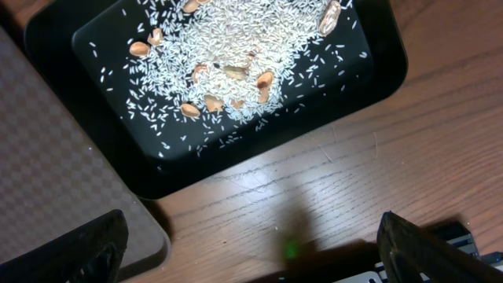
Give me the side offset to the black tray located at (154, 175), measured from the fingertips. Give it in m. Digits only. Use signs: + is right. -0.106
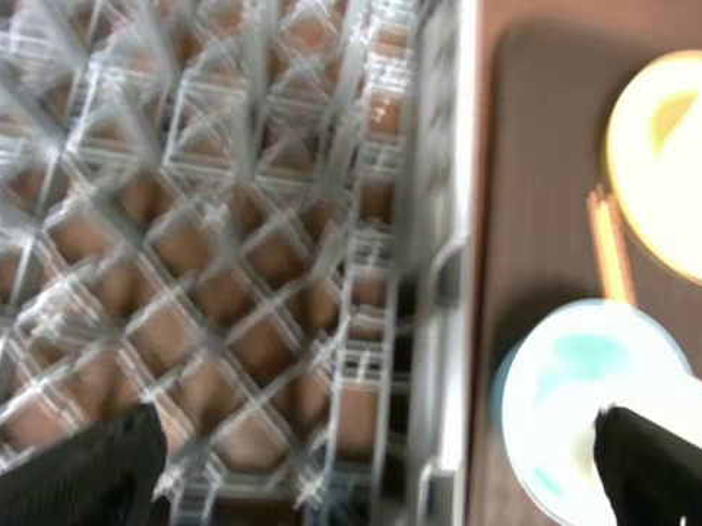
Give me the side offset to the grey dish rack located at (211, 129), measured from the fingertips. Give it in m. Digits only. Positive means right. -0.100
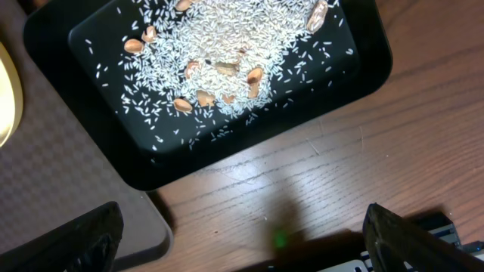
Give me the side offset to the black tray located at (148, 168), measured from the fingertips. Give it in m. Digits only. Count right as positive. -0.106
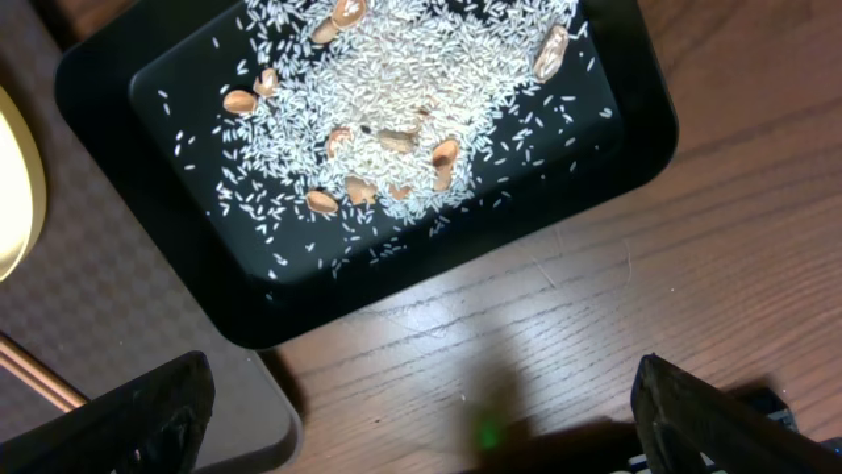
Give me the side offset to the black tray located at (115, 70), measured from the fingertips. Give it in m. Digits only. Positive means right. -0.169
